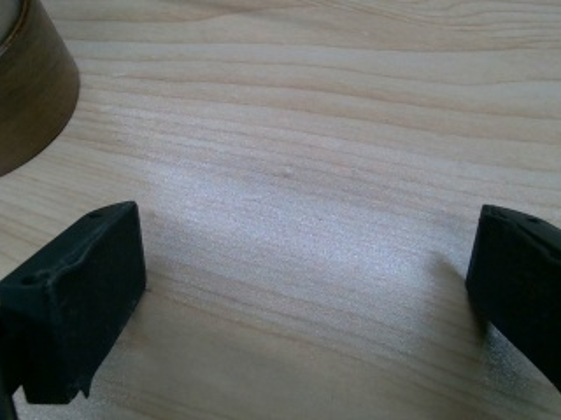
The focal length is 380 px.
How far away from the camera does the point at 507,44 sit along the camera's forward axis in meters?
0.14

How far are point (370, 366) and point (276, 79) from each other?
95mm

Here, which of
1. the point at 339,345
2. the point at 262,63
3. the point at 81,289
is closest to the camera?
the point at 81,289

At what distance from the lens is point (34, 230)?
105mm

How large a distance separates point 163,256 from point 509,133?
4.44 inches

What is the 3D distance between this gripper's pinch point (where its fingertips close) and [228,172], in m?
0.03

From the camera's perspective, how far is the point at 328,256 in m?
0.10

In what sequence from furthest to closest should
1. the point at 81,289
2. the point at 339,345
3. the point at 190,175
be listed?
the point at 190,175, the point at 339,345, the point at 81,289

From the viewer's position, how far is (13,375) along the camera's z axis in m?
0.05

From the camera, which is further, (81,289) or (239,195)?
(239,195)

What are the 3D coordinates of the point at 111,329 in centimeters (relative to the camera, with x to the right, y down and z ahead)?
(-3.2, 2.3, 7.2)

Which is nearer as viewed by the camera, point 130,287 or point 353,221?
point 130,287

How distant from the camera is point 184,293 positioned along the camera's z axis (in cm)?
9.8

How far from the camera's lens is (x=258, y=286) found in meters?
0.10

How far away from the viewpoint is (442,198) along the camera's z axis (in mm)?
112

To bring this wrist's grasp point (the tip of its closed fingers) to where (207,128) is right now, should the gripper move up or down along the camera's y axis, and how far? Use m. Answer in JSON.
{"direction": "up", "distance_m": 0.033}

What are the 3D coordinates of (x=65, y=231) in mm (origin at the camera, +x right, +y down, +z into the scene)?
(-40, 4, 70)

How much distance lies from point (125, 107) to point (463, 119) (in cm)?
11.1

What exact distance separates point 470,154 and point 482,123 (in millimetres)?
14

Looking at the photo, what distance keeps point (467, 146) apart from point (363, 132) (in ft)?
0.11

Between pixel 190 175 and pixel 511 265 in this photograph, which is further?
pixel 190 175

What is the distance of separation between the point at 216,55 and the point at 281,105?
0.109ft

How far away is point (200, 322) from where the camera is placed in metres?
0.10

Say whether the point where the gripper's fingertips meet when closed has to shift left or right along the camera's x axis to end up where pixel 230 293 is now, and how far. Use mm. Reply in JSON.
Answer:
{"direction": "left", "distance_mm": 19}

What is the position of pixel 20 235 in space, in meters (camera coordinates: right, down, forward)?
(-0.073, 0.007, 0.104)

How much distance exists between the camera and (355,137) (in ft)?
0.40

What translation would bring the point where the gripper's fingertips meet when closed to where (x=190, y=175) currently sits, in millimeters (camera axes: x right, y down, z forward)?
(-34, -17, 1)
